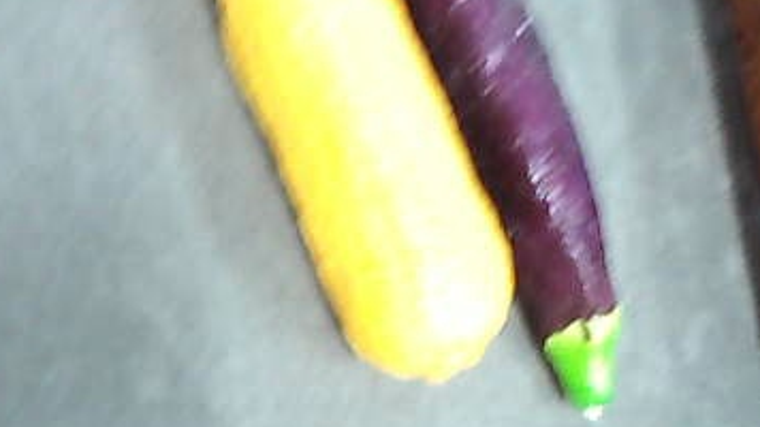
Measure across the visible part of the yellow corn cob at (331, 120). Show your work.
Physical size ~ 4.8 cm
Edges: (271, 146), (436, 77)
Size in the image = sqrt((436 - 271)**2 + (146 - 77)**2) = 179 px
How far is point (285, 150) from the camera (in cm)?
24.0
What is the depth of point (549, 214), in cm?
27.5
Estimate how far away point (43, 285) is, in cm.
20.7
